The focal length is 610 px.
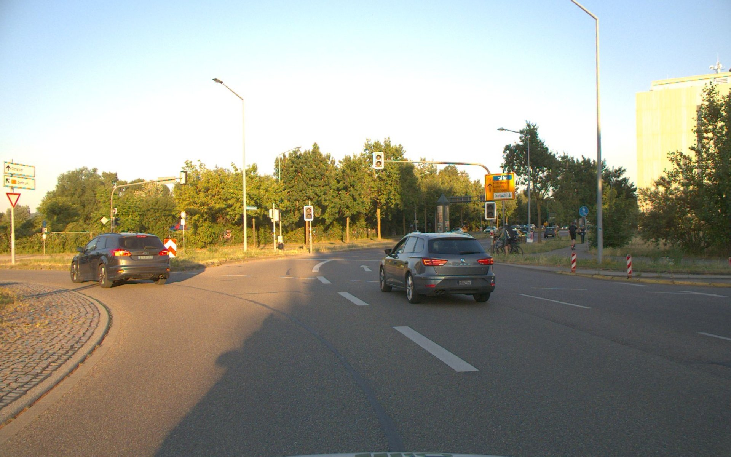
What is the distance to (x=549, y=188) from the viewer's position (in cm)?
6018

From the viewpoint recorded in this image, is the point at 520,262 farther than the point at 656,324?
Yes

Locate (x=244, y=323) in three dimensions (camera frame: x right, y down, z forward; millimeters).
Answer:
(-2049, 1528, 9966)

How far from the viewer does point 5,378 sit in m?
6.04

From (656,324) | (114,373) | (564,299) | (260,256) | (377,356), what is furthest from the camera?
(260,256)

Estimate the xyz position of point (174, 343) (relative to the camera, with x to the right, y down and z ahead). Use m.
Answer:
(-2.65, 1.52, 8.26)

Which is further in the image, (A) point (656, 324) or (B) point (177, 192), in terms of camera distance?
(B) point (177, 192)

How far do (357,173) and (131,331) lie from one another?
70.5m

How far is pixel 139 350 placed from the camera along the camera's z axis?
7.81m

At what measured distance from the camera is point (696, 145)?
2836cm

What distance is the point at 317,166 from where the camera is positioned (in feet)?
223

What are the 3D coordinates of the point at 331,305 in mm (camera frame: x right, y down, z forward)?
(-800, 1531, 12164)

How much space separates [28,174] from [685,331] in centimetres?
3181

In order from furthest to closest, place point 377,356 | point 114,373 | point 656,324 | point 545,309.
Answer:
point 545,309
point 656,324
point 377,356
point 114,373

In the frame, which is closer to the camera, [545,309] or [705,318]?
[705,318]

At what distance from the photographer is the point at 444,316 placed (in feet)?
35.0

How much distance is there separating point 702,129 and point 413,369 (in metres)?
26.9

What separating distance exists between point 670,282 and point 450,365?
42.9ft

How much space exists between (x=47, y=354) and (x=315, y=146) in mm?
62976

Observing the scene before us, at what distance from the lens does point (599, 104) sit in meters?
24.7

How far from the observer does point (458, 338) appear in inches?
335

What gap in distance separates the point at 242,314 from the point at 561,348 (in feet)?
18.5

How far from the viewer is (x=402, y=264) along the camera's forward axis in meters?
13.7
